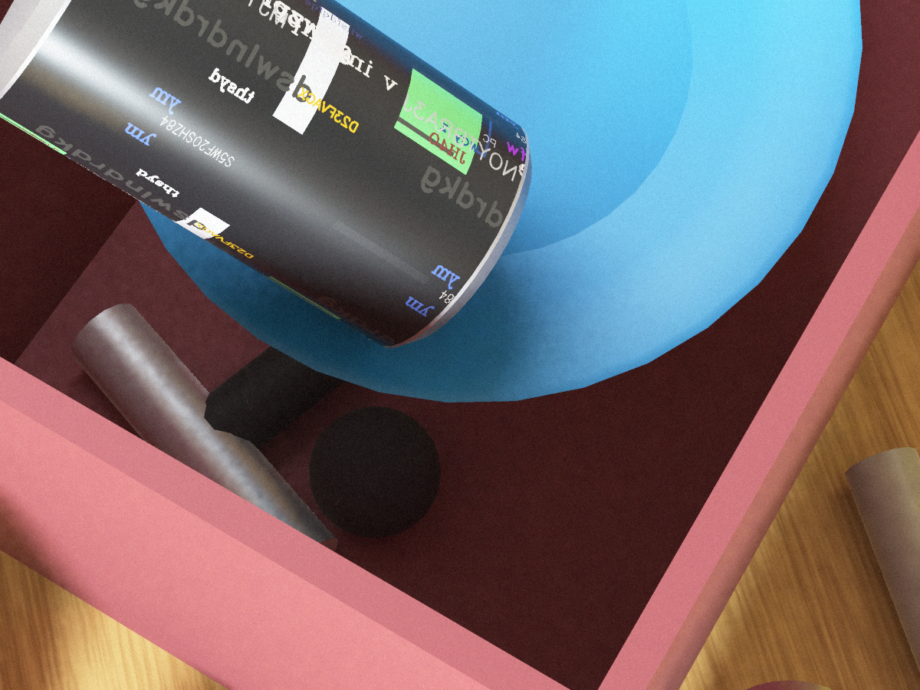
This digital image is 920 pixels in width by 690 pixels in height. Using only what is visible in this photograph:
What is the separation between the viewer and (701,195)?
494mm

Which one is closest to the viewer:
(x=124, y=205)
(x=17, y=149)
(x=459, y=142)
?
(x=459, y=142)

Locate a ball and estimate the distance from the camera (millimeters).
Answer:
[375, 471], 583 millimeters

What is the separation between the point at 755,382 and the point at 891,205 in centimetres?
22.2

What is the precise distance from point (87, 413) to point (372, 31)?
115 millimetres

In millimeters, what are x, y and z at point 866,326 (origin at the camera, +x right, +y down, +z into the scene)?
(111, -5, 507)

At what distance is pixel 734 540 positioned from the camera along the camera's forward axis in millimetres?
413

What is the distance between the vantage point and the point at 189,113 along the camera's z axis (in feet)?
1.360

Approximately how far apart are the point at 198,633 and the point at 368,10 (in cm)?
18.4

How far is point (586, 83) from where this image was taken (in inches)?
20.09

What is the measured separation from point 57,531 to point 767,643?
234mm

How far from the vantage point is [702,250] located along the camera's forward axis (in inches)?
19.13

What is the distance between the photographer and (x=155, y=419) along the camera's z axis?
60.9 cm

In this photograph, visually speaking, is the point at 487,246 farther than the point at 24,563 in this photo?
No

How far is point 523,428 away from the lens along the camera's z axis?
0.633m

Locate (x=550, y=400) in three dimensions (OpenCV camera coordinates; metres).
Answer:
(0.031, 0.019, 0.637)

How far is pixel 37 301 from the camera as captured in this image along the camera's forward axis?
2.089 feet

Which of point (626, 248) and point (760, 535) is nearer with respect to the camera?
point (626, 248)
